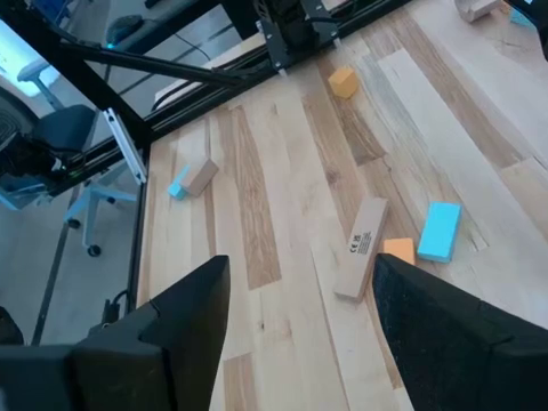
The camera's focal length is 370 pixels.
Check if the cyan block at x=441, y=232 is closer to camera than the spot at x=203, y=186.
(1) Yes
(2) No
1
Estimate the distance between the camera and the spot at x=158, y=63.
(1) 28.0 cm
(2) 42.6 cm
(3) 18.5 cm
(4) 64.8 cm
4
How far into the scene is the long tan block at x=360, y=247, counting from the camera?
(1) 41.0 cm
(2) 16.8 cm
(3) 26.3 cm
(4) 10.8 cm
1
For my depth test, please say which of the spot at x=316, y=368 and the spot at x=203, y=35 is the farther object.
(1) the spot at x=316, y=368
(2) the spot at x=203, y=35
2
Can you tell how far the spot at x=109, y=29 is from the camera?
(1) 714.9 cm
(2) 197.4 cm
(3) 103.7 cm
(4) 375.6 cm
3
